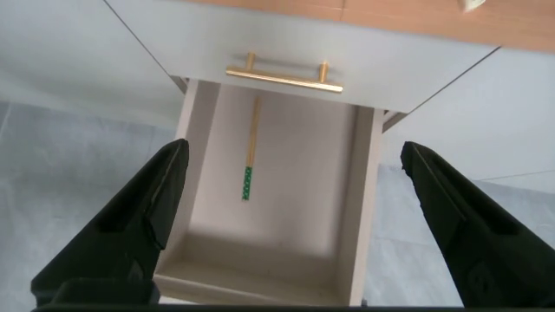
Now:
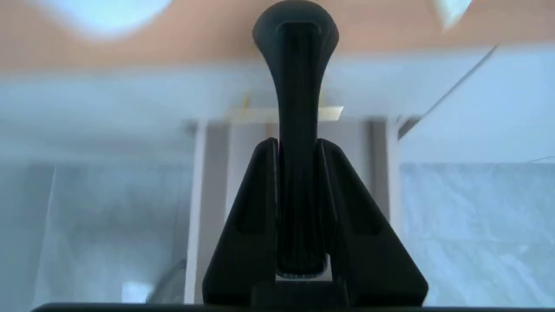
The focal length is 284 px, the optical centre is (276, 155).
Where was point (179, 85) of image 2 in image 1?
[187, 26]
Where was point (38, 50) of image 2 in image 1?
out of view
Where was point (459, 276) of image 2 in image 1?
[404, 275]
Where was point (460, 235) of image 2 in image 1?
[412, 238]
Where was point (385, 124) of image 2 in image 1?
[373, 113]
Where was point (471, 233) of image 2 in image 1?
[421, 237]
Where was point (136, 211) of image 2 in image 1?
[96, 167]
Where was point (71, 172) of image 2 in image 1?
[28, 113]
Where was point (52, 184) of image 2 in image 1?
[2, 123]
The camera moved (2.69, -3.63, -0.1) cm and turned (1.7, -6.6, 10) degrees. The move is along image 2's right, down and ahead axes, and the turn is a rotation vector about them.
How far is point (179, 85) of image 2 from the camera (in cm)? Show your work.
Same point in image 1: (187, 26)
Lens distortion: small
Corrected for the turn = (187, 26) rotated by (-1.7, 6.6, -10) degrees = (203, 54)
Parallax in y = 54 - 85 = -31 px
Pixels from centre = 54 - 155 = -101 px
Depth = (focal length × move down - pixels from centre × move ahead) / parallax = (284 × (-3.63) - (-101) × (-0.1)) / (-31) = (-1030.92 - 10.1) / (-31) = -1041.02 / (-31) = 33.6 cm
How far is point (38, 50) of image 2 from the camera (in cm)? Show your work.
Same point in image 1: out of view, so can't triangulate
Estimated depth ≈ 27.1 cm
